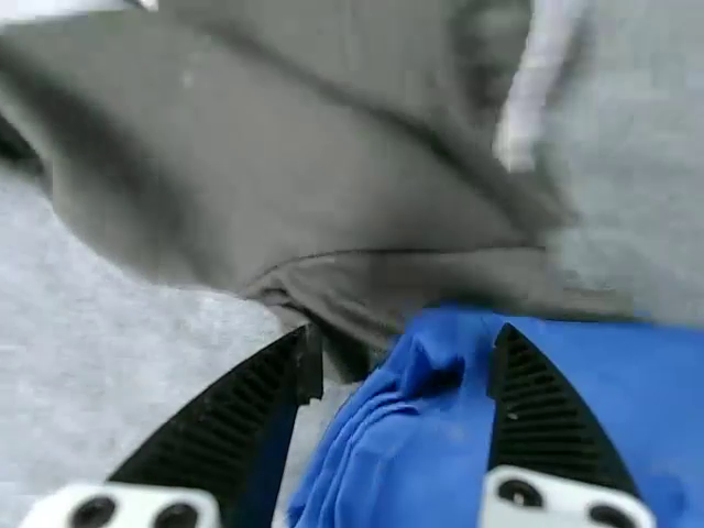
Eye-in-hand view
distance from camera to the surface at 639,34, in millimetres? It's 122 millimetres away.
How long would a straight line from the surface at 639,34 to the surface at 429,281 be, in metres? Best guess: 0.081 metres.
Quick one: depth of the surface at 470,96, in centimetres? Looks like 12.8 centimetres.
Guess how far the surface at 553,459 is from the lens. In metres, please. 0.082 metres from the camera.
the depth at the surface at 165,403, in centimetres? Maybe 18.1 centimetres.
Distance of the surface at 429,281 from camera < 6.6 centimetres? nope
